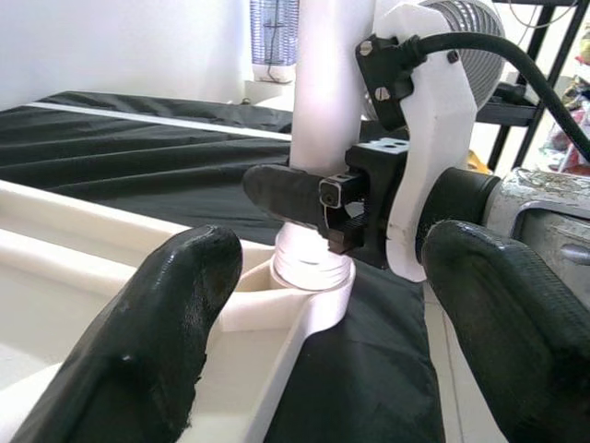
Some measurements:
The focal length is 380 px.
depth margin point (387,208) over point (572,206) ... 4.8 centimetres.
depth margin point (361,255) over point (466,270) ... 11.8 centimetres.
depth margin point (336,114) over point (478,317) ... 11.0 centimetres.
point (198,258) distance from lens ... 7.8 centimetres.
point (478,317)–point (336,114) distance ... 13.2 centimetres.
